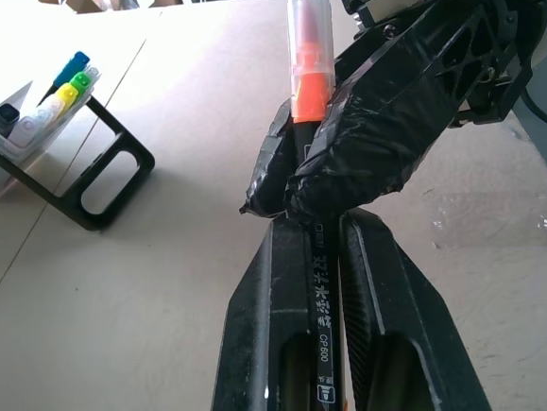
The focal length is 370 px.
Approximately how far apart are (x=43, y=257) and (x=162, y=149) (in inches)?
4.84

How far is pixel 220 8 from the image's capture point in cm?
51.2

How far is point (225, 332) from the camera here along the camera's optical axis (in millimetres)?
62

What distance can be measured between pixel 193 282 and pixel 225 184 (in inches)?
3.29

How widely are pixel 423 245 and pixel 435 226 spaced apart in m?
0.017

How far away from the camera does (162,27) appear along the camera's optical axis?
0.497 m

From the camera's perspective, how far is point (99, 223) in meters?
0.268

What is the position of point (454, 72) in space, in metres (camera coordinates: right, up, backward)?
(0.045, 0.033, -0.090)

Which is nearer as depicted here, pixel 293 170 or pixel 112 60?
pixel 293 170

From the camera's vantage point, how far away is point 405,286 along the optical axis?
0.064 metres

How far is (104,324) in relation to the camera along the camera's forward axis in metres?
0.219

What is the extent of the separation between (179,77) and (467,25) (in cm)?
35.9

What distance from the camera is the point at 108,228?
0.893 ft

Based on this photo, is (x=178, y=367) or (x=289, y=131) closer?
(x=289, y=131)

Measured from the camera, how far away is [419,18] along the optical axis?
93 mm

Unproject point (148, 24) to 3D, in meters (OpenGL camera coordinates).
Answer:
(-0.171, 0.250, -0.510)

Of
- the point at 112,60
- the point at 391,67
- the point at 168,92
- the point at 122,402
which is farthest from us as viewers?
the point at 112,60

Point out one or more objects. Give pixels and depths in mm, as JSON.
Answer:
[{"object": "orange-capped pen", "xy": [310, 97], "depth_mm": 91}]
